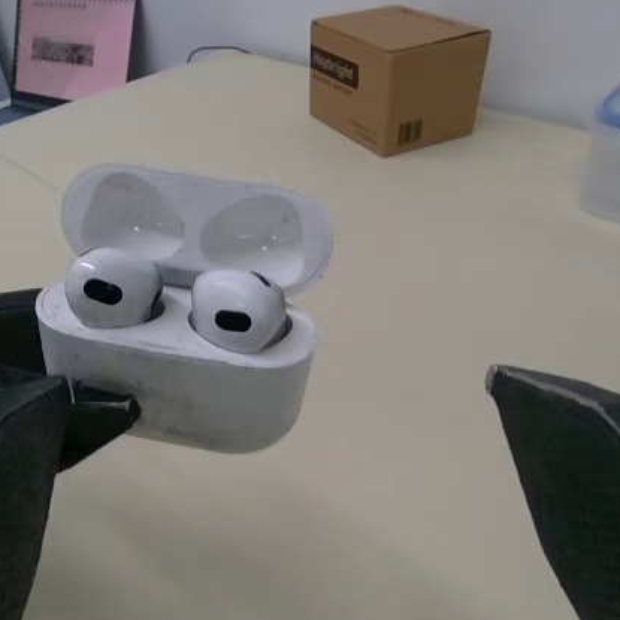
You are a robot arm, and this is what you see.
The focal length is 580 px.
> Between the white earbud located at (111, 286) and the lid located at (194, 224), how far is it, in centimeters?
approximately 2.0 cm
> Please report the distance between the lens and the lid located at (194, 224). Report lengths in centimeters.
approximately 11.0 cm
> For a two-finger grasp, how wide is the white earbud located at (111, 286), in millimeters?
approximately 18 mm
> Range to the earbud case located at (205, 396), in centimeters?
approximately 11.2 cm
